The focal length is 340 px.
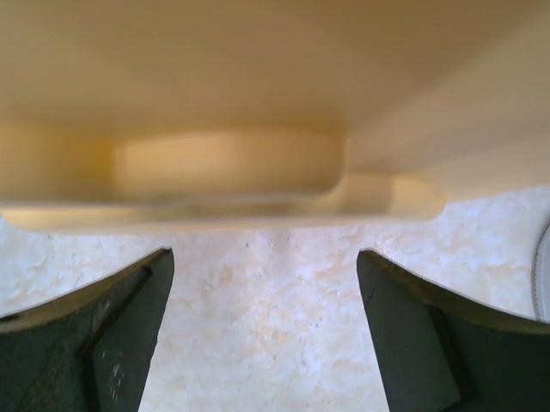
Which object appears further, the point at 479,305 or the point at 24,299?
the point at 24,299

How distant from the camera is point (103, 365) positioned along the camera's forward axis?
0.087m

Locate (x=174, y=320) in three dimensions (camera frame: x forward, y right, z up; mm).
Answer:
(358, -108, -119)

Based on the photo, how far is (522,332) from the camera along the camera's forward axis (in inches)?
2.04

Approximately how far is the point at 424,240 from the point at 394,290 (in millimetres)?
264

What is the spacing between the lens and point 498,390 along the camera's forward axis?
0.060m

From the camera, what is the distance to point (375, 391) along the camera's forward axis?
33.4 centimetres

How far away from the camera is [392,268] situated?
11.6cm

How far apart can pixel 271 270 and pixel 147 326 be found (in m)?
0.240

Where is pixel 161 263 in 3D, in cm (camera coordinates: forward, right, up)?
(13.1, -4.4, -2.1)

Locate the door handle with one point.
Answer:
(232, 184)

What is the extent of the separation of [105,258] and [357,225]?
277mm

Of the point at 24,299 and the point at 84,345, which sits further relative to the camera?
the point at 24,299

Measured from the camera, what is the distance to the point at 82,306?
0.270 feet

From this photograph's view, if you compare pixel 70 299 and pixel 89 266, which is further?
pixel 89 266

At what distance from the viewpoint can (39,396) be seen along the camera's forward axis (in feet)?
0.214

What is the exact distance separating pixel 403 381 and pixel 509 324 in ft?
0.146

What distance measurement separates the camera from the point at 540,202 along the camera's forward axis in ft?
1.093
